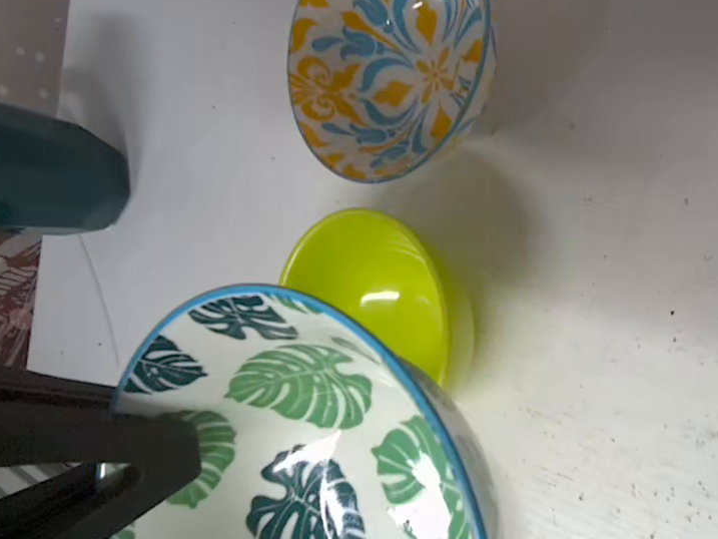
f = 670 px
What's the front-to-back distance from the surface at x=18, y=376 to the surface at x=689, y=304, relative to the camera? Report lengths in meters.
0.113
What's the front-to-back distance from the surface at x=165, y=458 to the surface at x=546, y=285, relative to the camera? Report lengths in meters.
0.144
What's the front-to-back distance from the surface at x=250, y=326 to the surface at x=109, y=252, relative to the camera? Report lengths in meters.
0.406
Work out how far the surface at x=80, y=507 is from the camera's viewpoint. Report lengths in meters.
0.172
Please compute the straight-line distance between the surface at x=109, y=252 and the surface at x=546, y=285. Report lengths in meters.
0.371
